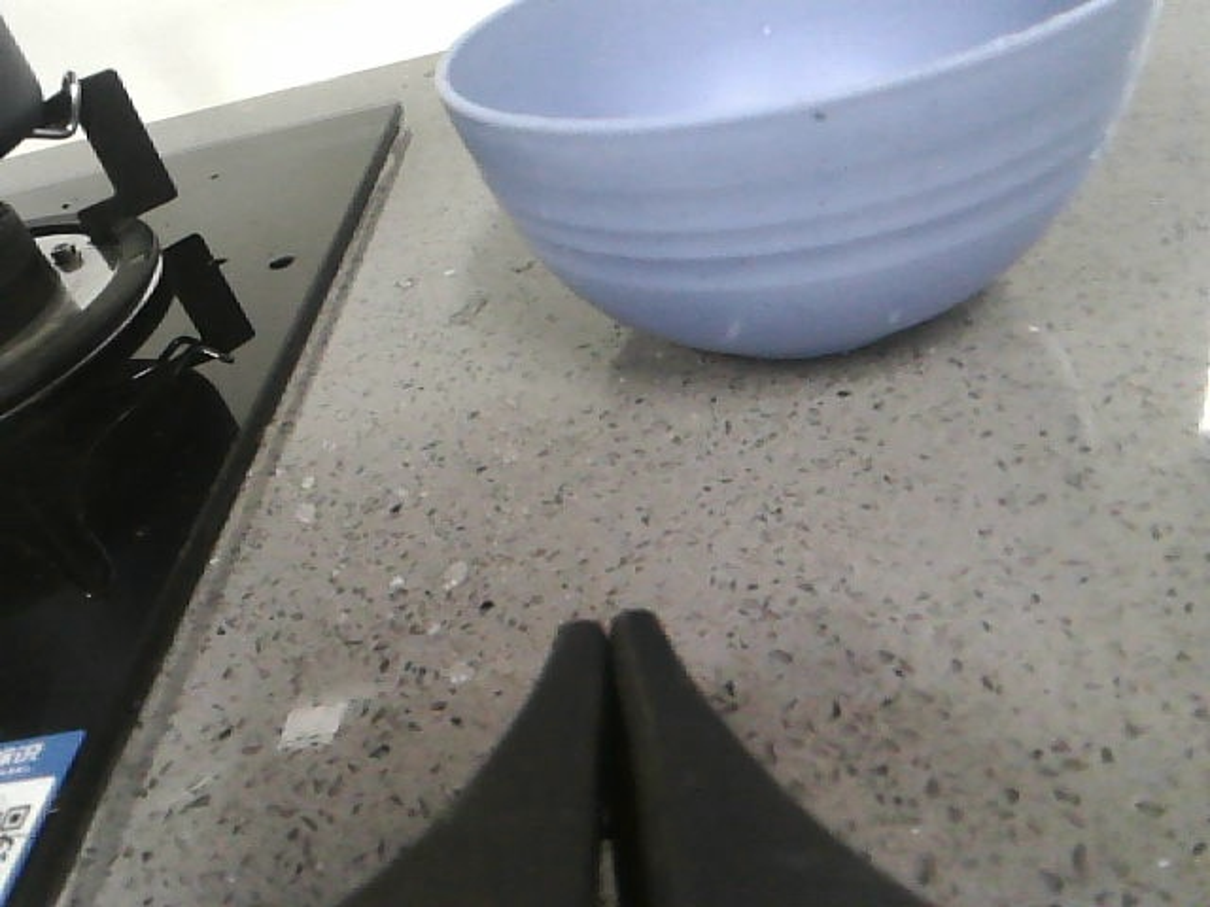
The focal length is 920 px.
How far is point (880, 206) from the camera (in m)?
0.154
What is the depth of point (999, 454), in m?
0.178
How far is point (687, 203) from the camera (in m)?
0.157
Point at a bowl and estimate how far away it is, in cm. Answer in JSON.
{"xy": [795, 171], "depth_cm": 14.7}
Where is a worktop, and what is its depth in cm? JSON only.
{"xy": [759, 565], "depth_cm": 17.0}
